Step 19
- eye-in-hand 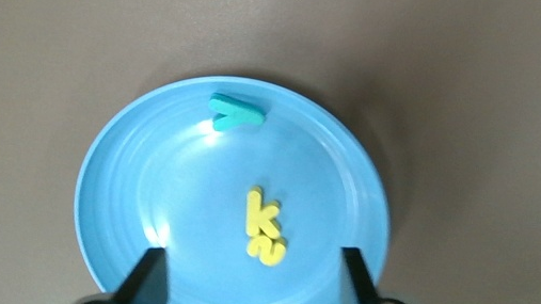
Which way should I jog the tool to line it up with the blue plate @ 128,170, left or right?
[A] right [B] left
[B] left

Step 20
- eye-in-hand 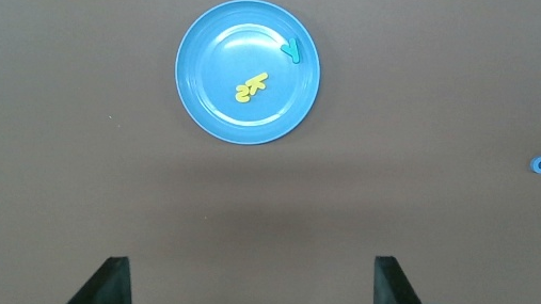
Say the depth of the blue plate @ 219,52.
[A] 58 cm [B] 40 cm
[A] 58 cm

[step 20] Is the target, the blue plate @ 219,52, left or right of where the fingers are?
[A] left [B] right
[A] left

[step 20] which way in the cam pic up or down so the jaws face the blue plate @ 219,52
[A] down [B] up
[B] up

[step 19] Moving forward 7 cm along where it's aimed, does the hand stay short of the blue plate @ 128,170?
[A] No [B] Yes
[B] Yes

